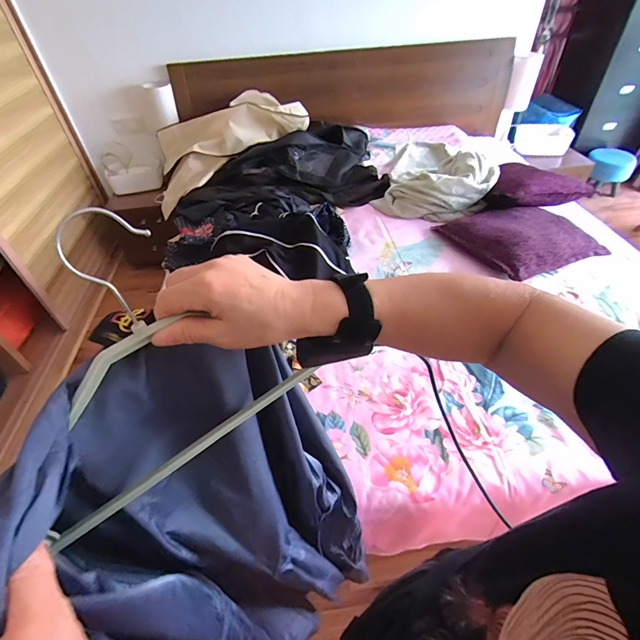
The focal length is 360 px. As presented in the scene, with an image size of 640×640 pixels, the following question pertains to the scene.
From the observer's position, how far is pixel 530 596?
0.771 feet

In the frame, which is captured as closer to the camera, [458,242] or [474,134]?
[458,242]

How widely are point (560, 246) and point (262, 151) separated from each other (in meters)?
1.275

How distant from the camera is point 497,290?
0.983ft

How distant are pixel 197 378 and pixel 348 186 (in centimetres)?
150.6

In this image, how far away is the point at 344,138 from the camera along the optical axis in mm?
1723

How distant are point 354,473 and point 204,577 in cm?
41.8

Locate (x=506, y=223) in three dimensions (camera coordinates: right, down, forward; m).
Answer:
(0.653, -0.336, 1.267)

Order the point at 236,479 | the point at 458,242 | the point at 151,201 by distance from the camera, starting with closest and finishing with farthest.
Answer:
the point at 236,479 < the point at 458,242 < the point at 151,201

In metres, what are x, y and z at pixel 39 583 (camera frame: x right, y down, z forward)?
(-0.135, 0.127, 0.175)

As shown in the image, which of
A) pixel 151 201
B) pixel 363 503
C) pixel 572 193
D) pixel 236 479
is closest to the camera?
pixel 236 479

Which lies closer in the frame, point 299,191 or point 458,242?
point 458,242

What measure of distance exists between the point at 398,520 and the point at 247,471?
1.776 ft

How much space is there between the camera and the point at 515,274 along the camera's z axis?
3.750 feet

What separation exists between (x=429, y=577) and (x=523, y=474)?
0.551m

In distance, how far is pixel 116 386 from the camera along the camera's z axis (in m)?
0.297

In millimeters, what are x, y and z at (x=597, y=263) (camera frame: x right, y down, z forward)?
(973, -197, 1271)

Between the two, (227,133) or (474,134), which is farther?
(474,134)

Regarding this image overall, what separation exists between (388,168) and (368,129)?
0.820ft

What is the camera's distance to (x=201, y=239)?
1329 mm

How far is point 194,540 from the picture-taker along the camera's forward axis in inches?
15.90

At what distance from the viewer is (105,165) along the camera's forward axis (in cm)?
200.6

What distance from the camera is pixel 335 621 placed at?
3.270 ft
